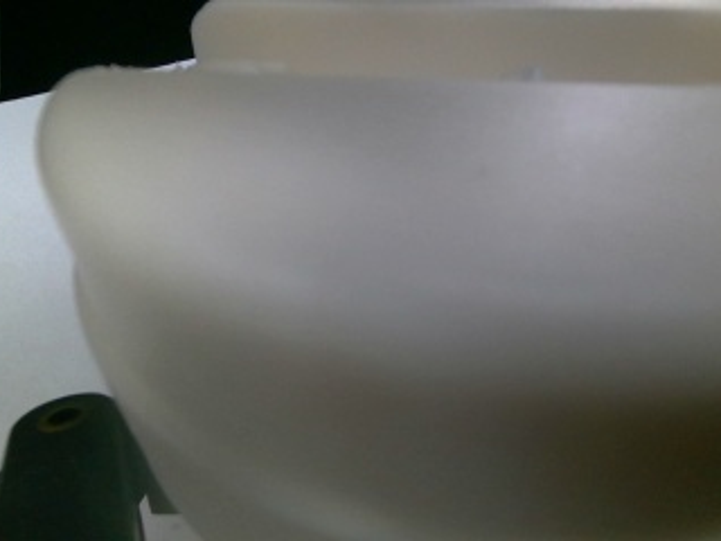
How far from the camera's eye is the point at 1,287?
0.676 ft

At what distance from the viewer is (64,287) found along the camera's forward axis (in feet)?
0.671

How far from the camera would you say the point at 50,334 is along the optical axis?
18.4 centimetres

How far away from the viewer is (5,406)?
162 mm

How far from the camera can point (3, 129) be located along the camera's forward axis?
1.066 ft

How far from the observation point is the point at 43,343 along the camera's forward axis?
0.181 meters

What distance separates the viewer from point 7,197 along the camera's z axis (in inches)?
10.23

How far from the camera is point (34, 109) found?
1.154ft

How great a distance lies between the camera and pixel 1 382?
169mm
